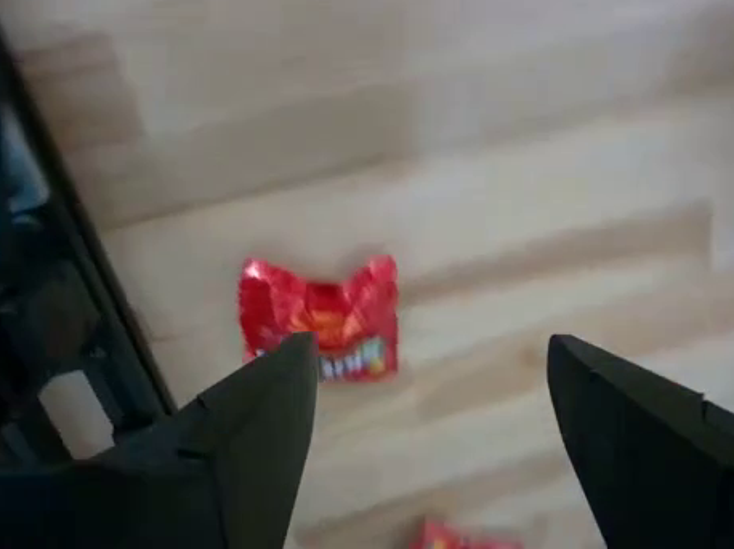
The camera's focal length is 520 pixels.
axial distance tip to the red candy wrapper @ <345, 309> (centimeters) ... 11
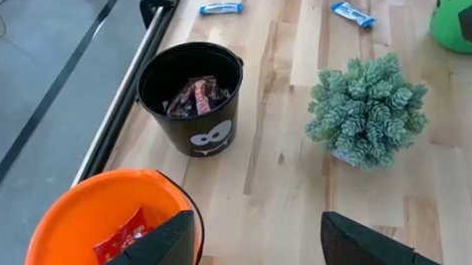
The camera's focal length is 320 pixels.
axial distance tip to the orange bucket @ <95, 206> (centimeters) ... 23
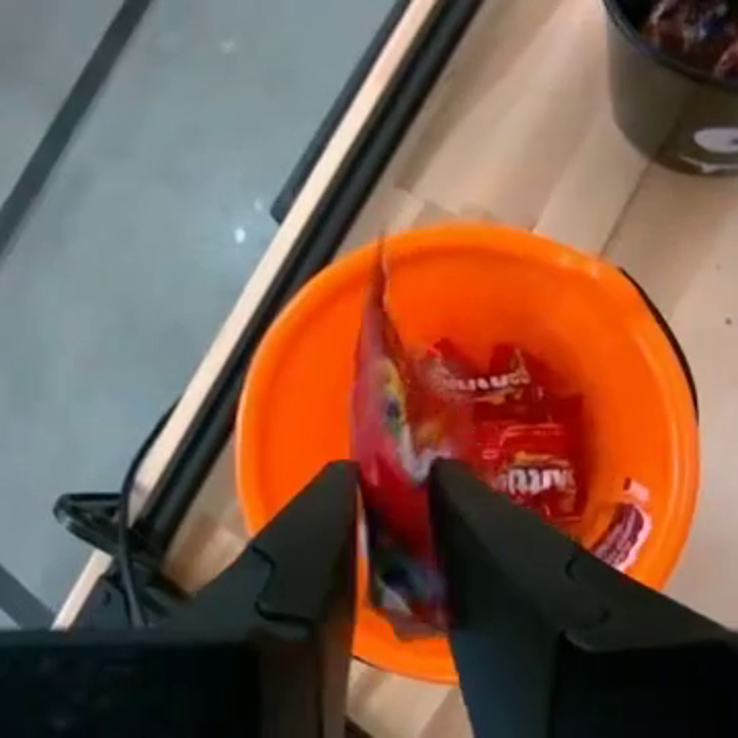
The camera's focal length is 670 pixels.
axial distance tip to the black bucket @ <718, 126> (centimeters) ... 21
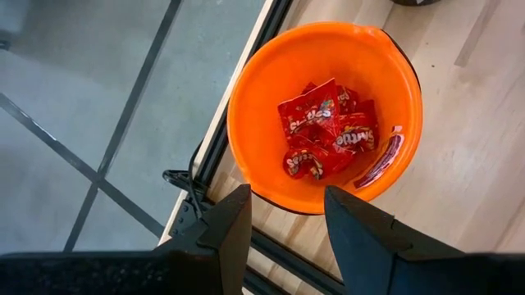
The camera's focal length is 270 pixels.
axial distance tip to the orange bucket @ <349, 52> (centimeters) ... 17
